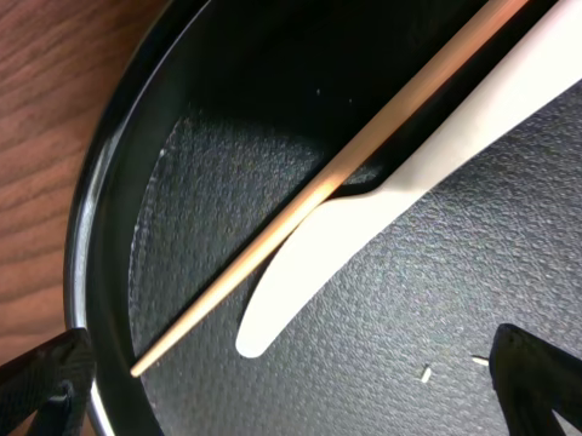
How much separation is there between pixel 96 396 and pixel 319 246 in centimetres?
11.5

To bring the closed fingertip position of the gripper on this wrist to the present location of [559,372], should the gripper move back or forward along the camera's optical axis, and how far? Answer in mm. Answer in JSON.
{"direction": "back", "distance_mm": 22}

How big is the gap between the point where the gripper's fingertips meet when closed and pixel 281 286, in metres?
0.06

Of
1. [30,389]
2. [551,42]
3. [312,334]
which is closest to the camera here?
[30,389]

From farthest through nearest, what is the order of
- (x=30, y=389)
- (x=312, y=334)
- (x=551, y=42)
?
(x=312, y=334), (x=551, y=42), (x=30, y=389)

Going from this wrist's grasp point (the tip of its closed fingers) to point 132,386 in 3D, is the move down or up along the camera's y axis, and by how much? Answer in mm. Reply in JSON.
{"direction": "down", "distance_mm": 42}

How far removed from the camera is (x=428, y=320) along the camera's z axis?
0.15 metres

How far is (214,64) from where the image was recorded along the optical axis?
0.425 feet

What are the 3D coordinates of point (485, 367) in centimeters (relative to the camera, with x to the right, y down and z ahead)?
(7.6, 5.8, 15.2)

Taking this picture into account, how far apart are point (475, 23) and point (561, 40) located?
23mm

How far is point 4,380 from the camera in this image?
67 millimetres

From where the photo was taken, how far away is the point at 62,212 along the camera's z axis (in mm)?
162

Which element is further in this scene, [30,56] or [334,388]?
[334,388]

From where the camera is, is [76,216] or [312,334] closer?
[76,216]

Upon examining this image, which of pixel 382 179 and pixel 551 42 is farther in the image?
pixel 382 179

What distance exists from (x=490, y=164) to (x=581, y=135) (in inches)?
1.07

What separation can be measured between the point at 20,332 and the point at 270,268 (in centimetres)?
13.5

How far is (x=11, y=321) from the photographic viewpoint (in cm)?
18.7

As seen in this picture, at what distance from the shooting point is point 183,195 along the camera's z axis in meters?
0.15

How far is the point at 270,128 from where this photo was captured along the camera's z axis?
134 millimetres

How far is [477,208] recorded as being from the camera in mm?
133

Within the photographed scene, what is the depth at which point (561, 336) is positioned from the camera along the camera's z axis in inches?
5.64

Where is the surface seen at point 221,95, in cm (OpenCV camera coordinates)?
(-2.4, -4.2, 13.3)

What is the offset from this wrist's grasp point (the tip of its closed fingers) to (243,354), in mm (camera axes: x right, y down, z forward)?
(-20, 23, 70)

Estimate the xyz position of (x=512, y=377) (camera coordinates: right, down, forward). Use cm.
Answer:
(4.9, 3.5, 8.6)

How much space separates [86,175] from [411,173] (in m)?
0.11

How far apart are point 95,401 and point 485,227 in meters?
0.17
